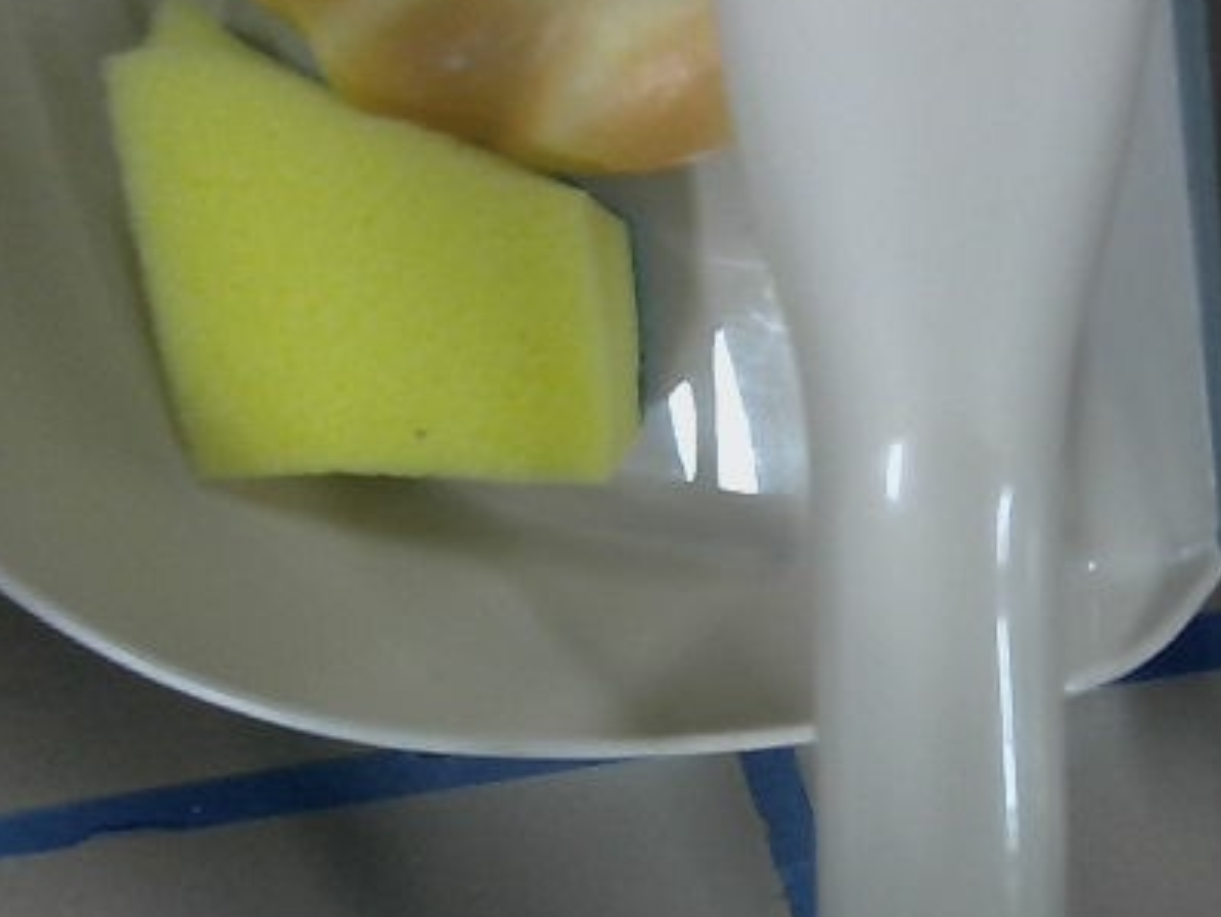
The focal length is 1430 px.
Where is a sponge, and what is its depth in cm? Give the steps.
Position in the image: (378, 299)
Opposite edges: (137, 237), (628, 242)
Size in pixels = √((628 − 137)² + (242 − 237)²) = 491 px
Actual size ≈ 6.2 cm
Depth = focal length × actual size ÷ size in pixels = 1430 × 6.2 ÷ 491 = 18.1 cm
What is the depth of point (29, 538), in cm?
18.6
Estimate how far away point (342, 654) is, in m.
0.207
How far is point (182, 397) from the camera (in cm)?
19.1
